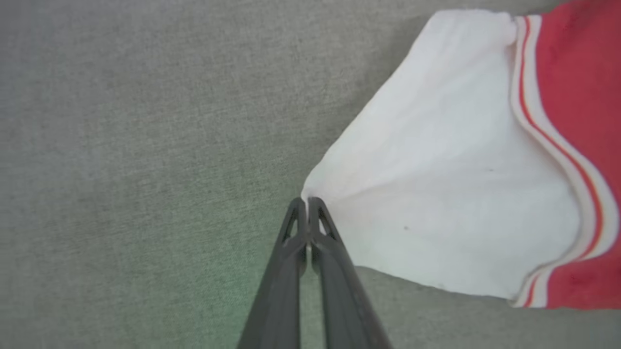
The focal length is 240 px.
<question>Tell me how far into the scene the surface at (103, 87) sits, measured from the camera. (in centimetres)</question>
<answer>The depth is 15.8 cm.</answer>
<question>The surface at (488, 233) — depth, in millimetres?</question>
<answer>I'd estimate 132 mm.</answer>
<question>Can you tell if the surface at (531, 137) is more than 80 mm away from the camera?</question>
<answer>yes</answer>
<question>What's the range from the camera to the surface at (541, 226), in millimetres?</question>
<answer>Somewhere near 131 mm.</answer>
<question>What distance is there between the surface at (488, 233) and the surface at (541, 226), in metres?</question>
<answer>That's roughly 0.031 m.</answer>
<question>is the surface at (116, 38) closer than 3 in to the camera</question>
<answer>no</answer>
